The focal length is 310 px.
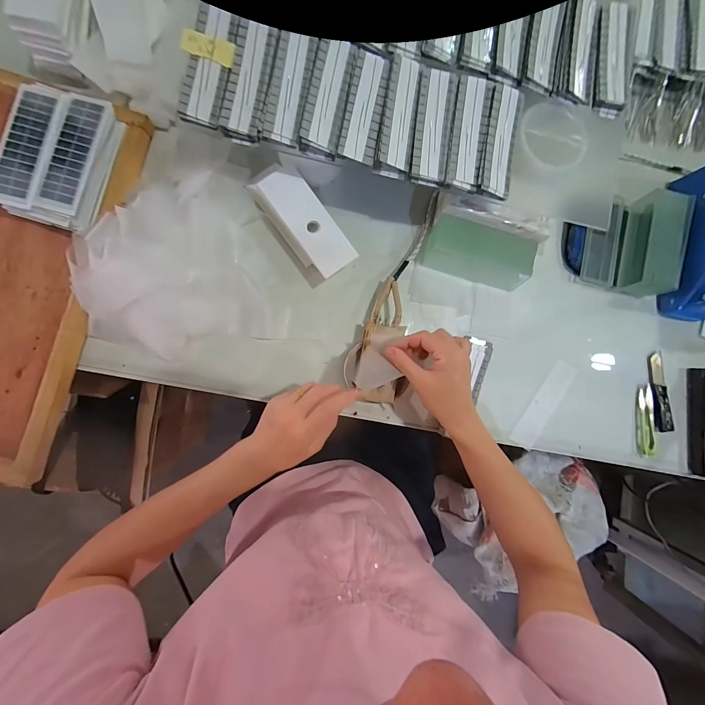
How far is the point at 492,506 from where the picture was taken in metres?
0.379

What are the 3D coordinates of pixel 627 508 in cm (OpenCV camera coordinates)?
(109.5, 62.2, 121.6)

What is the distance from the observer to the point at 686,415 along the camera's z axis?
47.2cm

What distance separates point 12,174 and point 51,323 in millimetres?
174

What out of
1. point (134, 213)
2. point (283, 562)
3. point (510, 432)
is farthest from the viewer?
point (510, 432)

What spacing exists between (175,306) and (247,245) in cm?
12.2

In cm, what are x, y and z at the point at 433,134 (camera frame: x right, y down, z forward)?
(9.4, -25.2, 35.2)

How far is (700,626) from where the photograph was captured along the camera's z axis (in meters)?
0.927

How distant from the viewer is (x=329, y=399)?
329 millimetres

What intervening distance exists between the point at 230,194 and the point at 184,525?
39.4 cm

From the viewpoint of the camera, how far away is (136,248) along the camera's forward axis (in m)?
0.368

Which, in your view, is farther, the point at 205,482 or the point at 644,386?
the point at 644,386

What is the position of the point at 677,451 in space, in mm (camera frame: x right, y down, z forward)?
(503, 153, 473)

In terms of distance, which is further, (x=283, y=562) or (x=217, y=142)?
(x=217, y=142)

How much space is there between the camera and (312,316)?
424 millimetres

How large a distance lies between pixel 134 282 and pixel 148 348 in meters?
0.084

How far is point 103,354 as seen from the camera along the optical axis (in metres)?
0.396

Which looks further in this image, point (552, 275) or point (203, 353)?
point (552, 275)

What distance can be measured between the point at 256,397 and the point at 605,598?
5.552ft

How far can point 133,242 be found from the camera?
367 millimetres

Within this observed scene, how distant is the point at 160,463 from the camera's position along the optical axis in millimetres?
845

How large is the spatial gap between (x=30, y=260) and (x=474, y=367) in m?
0.611

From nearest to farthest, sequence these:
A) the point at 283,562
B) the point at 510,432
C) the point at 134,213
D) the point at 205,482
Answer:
1. the point at 283,562
2. the point at 205,482
3. the point at 134,213
4. the point at 510,432
